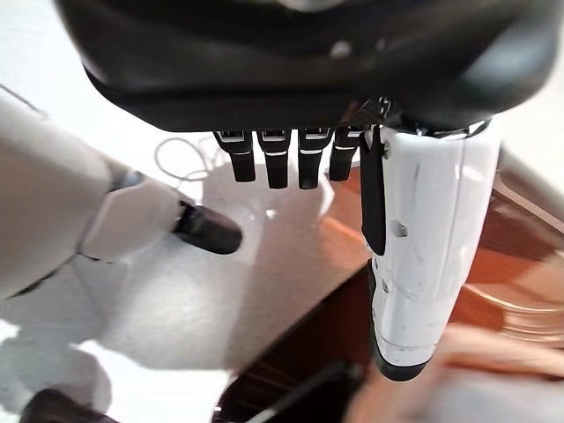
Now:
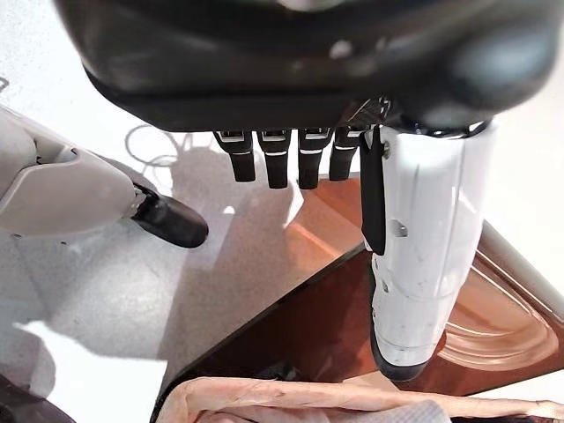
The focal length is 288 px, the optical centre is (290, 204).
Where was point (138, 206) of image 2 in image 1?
[178, 219]
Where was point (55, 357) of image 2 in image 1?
[110, 374]
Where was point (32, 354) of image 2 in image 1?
[91, 373]
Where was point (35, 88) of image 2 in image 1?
[65, 117]
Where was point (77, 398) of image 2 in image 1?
[139, 412]
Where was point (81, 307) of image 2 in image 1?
[132, 323]
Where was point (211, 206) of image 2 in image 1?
[242, 211]
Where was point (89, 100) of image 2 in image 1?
[115, 122]
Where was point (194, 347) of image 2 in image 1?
[243, 352]
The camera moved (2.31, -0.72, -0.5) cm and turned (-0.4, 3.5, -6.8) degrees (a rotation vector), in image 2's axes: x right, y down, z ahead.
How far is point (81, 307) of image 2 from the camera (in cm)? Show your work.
Match in image 1: (132, 323)
Lens distortion: small
With the camera's turn undone = (132, 323) rotated by (0.4, -3.5, 6.8) degrees = (95, 304)
Disparity in x = 95 − 81 = 14 px
Pixels from centre = 95 − 290 = -195 px
Depth = (focal length × move right − pixels from centre × move ahead) ÷ disparity = (288 × 2.31 − (-195) × (-0.5)) ÷ 14 = (665.28 − 97.5) ÷ 14 = 567.78 ÷ 14 = 40.6 cm
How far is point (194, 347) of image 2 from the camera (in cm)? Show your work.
Match in image 1: (243, 352)
Lens distortion: small
With the camera's turn undone = (243, 352) rotated by (0.4, -3.5, 6.8) degrees = (208, 344)
Disparity in x = 208 − 194 = 14 px
Pixels from centre = 208 − 290 = -82 px
Depth = (focal length × move right − pixels from centre × move ahead) ÷ disparity = (288 × 2.31 − (-82) × (-0.5)) ÷ 14 = (665.28 − 41) ÷ 14 = 624.28 ÷ 14 = 44.6 cm
